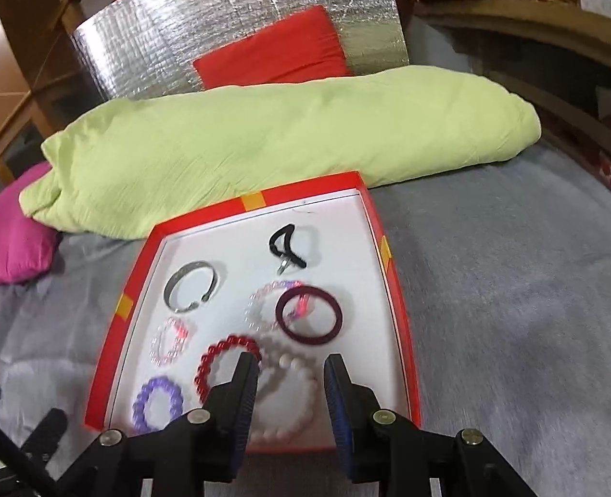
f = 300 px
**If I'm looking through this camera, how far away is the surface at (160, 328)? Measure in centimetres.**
25.8 centimetres

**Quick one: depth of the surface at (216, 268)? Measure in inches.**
11.6 inches

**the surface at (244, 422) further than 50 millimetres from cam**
yes

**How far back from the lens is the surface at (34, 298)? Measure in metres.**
0.434 metres

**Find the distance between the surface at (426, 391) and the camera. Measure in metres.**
0.165 metres

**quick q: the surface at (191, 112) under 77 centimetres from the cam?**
yes

